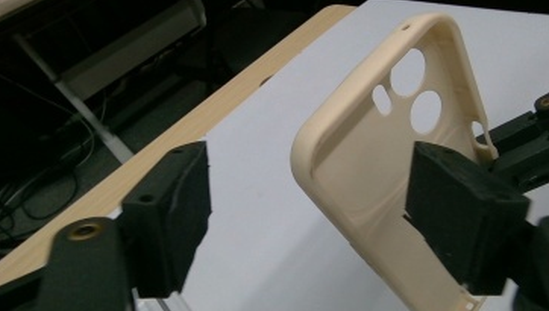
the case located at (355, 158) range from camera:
118mm
